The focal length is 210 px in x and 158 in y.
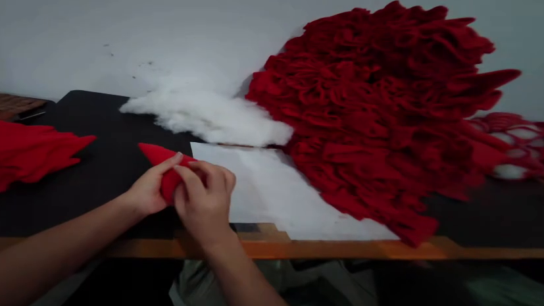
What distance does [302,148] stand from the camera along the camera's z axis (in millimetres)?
605

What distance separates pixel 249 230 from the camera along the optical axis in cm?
40.7

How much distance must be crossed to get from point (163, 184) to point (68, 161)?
201 mm

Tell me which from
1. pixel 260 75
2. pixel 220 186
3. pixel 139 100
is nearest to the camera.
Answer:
pixel 220 186

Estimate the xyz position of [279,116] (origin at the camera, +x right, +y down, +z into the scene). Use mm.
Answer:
(21, -128, 613)

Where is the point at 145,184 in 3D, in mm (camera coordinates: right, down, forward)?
(-164, 65, 261)

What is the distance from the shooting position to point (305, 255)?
1.398 ft

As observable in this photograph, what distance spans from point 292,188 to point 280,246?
17.8 centimetres

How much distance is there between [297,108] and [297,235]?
357 mm

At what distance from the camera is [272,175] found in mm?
573

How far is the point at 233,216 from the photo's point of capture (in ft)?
1.338

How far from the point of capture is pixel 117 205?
234 mm

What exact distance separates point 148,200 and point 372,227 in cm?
47.0

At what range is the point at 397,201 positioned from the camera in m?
0.613

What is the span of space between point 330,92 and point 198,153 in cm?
34.1

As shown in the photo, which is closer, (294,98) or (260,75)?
(294,98)

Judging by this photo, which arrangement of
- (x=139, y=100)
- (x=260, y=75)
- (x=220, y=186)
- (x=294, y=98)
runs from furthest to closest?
1. (x=260, y=75)
2. (x=294, y=98)
3. (x=139, y=100)
4. (x=220, y=186)

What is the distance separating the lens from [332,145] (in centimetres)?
57.0

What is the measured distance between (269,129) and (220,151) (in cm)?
14.4

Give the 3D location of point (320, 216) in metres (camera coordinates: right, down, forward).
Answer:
(0.079, 0.161, 0.527)

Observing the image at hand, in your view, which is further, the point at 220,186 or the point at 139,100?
the point at 139,100

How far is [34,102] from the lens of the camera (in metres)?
0.325

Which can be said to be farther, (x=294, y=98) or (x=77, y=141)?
(x=294, y=98)
